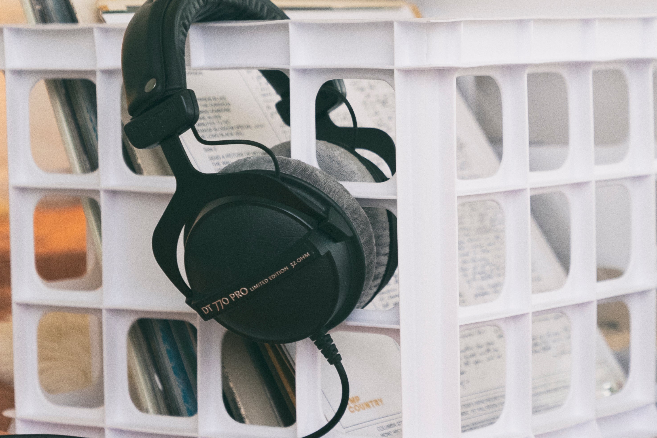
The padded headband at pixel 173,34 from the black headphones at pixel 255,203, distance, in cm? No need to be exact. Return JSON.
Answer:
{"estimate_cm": 10}
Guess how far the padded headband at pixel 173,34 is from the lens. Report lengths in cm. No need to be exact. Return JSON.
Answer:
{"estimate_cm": 70}
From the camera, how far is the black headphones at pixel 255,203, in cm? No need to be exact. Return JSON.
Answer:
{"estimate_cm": 69}
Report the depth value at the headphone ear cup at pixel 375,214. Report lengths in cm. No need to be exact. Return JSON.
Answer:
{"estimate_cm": 74}
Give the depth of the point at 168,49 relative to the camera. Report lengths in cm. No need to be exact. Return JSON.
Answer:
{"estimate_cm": 70}
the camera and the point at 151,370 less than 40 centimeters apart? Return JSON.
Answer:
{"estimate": false}
